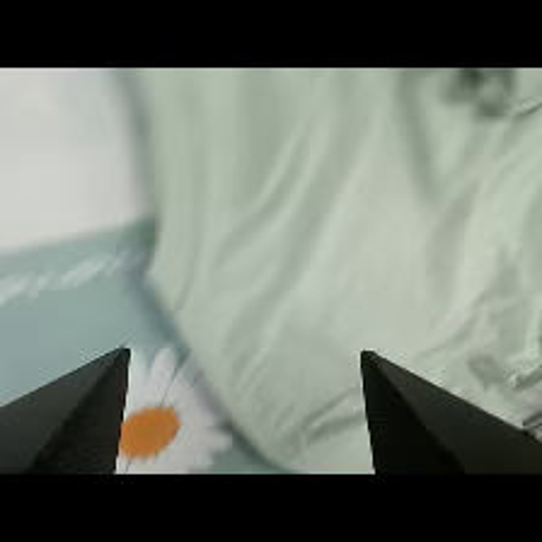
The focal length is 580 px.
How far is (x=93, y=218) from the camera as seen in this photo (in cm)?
26.0

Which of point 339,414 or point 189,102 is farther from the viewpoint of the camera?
point 339,414

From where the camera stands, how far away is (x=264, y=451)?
1.275ft

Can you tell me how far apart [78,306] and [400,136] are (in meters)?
0.203

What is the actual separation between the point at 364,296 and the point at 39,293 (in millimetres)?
202

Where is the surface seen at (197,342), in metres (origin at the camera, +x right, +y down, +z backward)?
(-0.030, 0.034, -0.319)

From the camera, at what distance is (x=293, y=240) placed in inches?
12.82

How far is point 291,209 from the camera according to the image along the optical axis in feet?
1.036

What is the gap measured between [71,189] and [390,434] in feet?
0.628

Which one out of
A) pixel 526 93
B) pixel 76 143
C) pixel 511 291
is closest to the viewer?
pixel 76 143

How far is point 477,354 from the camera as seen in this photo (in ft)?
1.564

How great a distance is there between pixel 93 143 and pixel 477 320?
33.3 centimetres

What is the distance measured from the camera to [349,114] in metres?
0.312

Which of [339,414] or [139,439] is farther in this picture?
[339,414]

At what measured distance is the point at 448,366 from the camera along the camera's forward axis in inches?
18.15

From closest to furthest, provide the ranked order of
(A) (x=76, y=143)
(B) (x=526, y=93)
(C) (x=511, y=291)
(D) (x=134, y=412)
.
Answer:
(A) (x=76, y=143) < (D) (x=134, y=412) < (B) (x=526, y=93) < (C) (x=511, y=291)

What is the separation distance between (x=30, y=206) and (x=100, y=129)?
4.4cm

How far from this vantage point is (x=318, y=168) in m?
0.314

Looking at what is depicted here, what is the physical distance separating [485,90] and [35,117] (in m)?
0.268

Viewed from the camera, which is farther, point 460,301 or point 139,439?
point 460,301

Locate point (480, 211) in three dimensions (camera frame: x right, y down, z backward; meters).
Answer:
(0.158, -0.048, -0.402)

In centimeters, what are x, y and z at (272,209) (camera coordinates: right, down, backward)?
(1.0, -3.8, -30.9)

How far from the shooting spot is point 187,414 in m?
0.338
